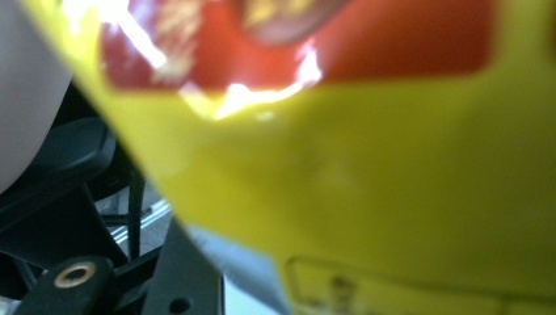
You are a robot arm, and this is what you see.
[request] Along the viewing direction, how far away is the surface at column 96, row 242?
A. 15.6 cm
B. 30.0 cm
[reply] B
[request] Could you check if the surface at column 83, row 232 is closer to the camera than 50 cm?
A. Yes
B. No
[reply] A
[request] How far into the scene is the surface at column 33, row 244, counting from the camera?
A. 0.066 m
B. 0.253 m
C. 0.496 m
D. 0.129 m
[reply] B
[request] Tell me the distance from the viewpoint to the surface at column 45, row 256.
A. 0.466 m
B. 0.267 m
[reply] B
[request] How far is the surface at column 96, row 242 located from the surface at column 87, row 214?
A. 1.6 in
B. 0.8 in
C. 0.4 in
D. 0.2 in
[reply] A
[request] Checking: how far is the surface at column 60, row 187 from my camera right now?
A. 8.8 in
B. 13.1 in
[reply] A
